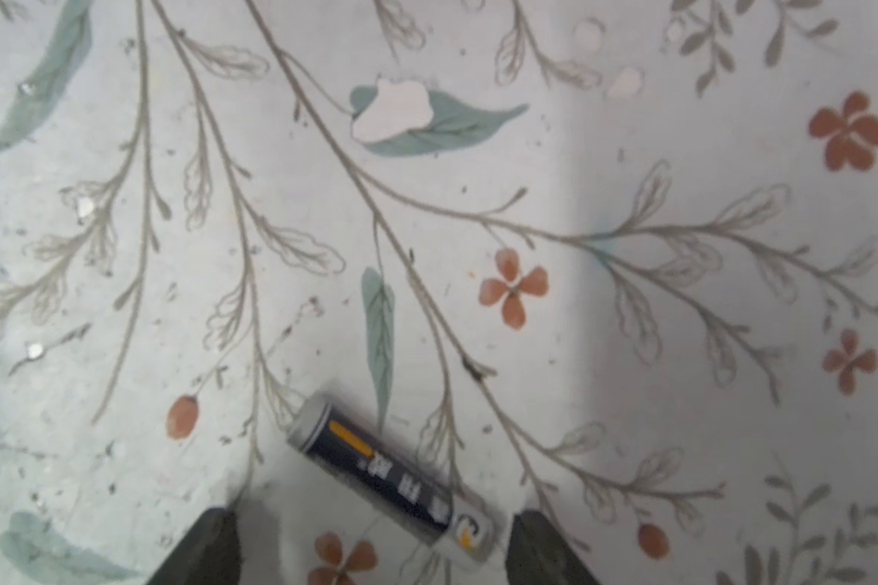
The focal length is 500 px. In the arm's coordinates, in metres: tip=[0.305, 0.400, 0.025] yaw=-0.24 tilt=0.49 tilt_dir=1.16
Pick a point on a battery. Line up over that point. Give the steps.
Battery: at (448, 522)
Where the gripper would land: (367, 523)
Offset right in the picture ≈ 0.016 m
Offset up in the picture ≈ 0.000 m
Picture right, in the arm's axes = (cos(yaw), sin(yaw)) = (cos(-0.24), sin(-0.24)) = (0.971, -0.238)
Picture up, in the arm's axes = (-sin(yaw), cos(yaw)) = (0.238, 0.971)
Move = offset right × picture right + offset up × picture up = 0.016 × (0.971, -0.238) + 0.000 × (0.238, 0.971) = (0.016, -0.004) m
Goal = tip + move = (0.305, 0.400) + (0.016, -0.004) = (0.321, 0.396) m
Length of the move = √(0.016² + (-0.004)²) = 0.016 m
Lined up to begin with (within 0.02 m)? 0.016 < 0.02, so yes
